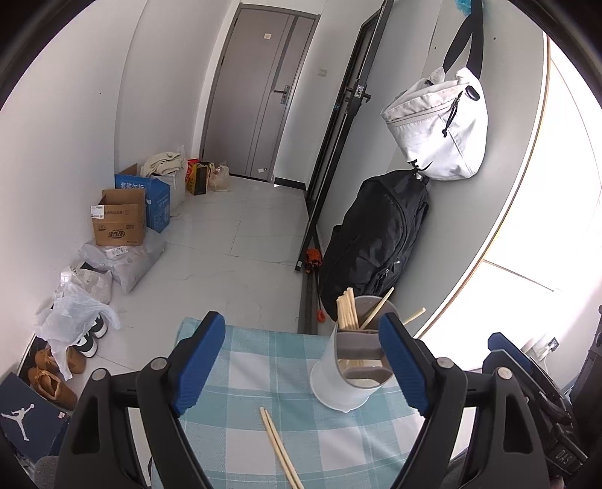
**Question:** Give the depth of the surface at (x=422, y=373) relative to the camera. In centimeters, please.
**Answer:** 6.8

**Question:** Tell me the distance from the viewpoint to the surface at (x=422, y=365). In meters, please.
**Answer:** 0.071

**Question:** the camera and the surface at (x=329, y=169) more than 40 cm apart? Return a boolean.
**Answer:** true

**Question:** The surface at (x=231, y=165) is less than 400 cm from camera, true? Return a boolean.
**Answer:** true

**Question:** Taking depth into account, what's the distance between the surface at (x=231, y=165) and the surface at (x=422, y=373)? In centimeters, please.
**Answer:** 259.1

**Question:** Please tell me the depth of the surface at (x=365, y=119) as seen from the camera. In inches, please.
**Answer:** 40.3

